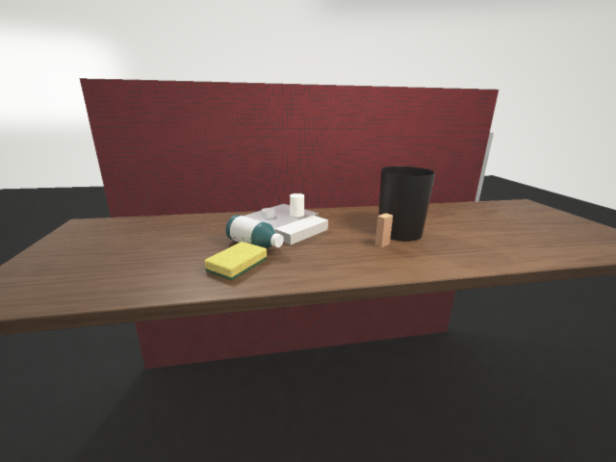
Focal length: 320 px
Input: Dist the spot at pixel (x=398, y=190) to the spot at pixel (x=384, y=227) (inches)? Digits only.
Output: 3.9
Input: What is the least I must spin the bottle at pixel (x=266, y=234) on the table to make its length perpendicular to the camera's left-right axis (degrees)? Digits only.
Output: 55
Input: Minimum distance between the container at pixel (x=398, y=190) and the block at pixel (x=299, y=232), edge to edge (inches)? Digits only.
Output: 5.4
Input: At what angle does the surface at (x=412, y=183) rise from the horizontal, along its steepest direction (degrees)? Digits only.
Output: 88
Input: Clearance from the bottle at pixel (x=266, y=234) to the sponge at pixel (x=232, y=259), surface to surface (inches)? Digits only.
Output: 0.3
